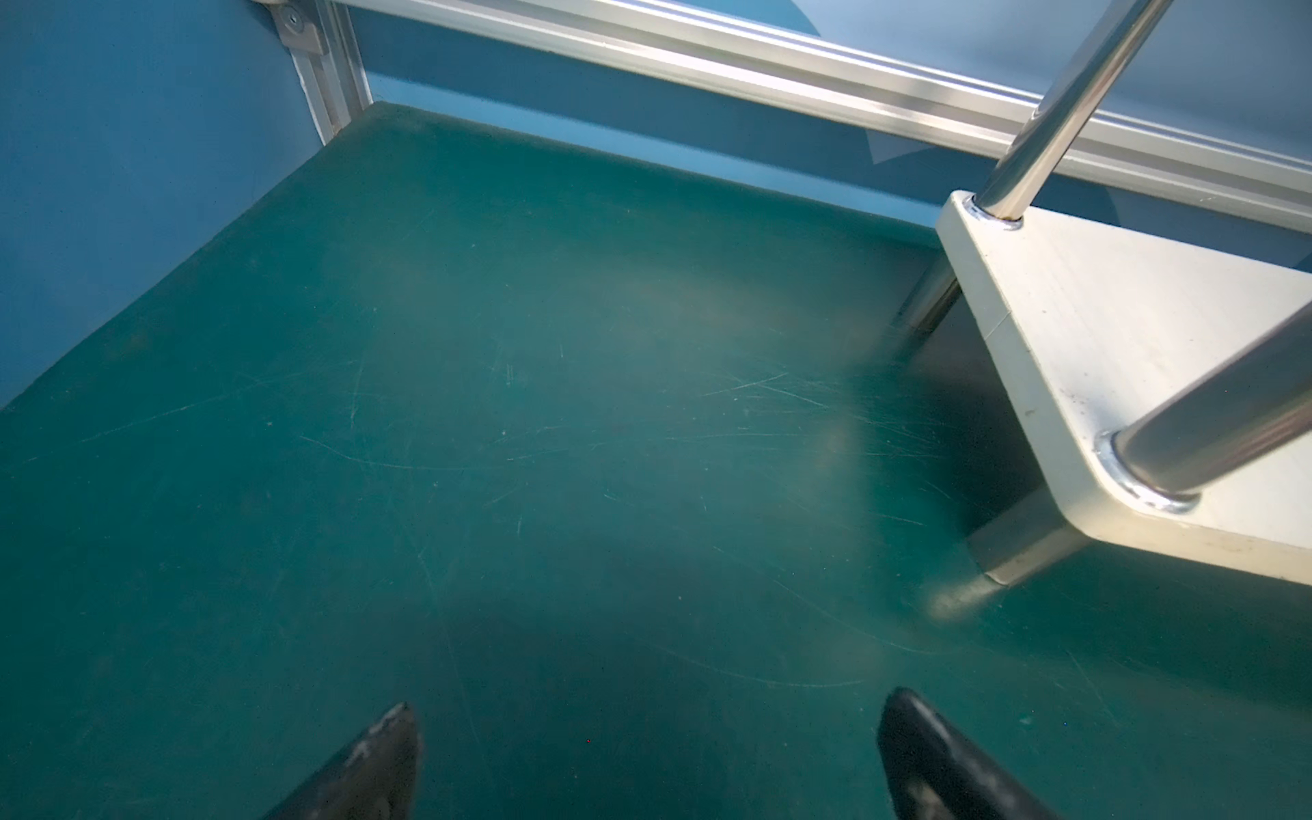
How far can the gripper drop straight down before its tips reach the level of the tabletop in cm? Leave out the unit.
6.1

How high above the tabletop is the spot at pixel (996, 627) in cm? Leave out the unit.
0.0

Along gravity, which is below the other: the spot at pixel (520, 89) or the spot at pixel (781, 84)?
spot at pixel (520, 89)

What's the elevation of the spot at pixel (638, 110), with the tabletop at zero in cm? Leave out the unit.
3.2

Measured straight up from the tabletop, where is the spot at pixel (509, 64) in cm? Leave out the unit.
4.0

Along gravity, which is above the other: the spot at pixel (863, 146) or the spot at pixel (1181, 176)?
spot at pixel (1181, 176)

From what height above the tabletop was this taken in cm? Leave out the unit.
16.5

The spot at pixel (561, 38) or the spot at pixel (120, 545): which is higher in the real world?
spot at pixel (561, 38)

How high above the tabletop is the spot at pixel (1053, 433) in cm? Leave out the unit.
6.2

